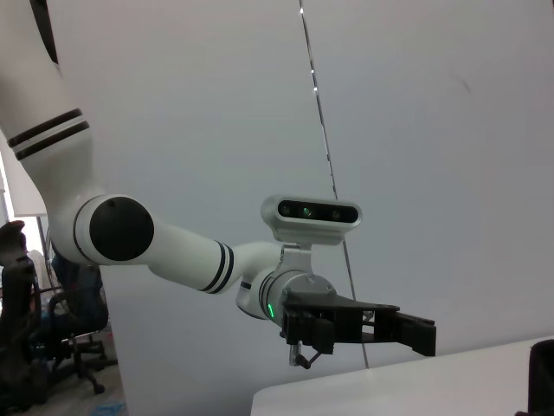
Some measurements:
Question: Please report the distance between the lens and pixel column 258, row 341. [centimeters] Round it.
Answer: Roughly 84 centimeters from the viewpoint.

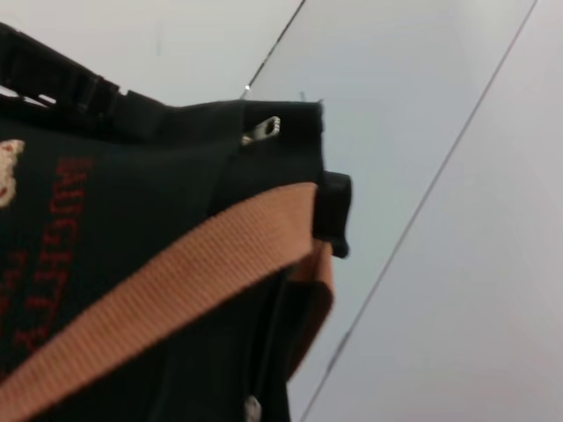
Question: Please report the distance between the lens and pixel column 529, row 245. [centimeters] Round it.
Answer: Roughly 50 centimeters from the viewpoint.

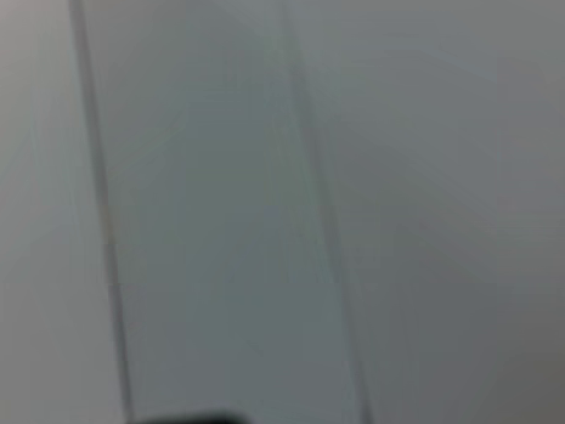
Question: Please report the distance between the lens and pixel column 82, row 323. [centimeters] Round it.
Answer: Roughly 89 centimeters from the viewpoint.

